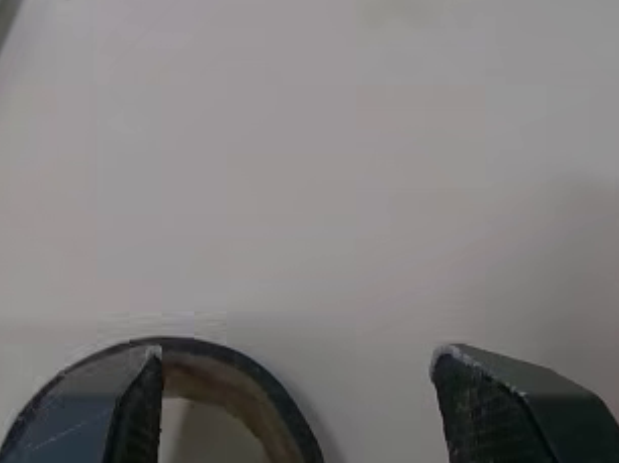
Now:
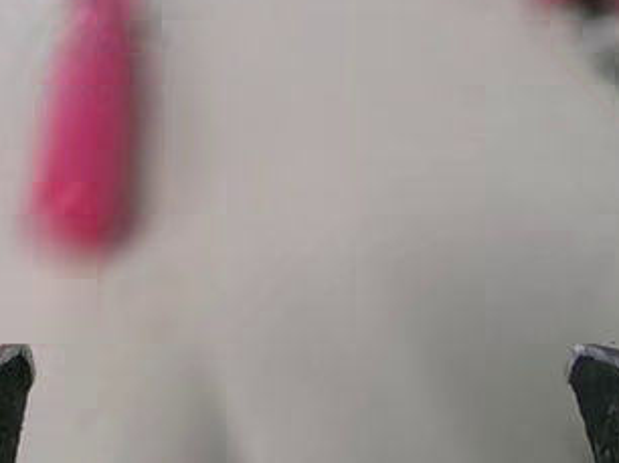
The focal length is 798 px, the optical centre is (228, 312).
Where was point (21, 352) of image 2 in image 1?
on the gripper
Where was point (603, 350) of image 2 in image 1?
on the gripper
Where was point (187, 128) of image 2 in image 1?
out of view
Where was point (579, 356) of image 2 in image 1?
on the gripper
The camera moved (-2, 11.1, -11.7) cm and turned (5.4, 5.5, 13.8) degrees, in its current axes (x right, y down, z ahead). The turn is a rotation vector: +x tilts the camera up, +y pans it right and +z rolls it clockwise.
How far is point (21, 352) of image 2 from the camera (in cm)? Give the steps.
Match in image 1: it moves with the camera, so can't triangulate
Depth by eye ≈ 10.2 cm
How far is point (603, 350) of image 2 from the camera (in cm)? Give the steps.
Match in image 1: it moves with the camera, so can't triangulate
Depth by eye ≈ 9.8 cm
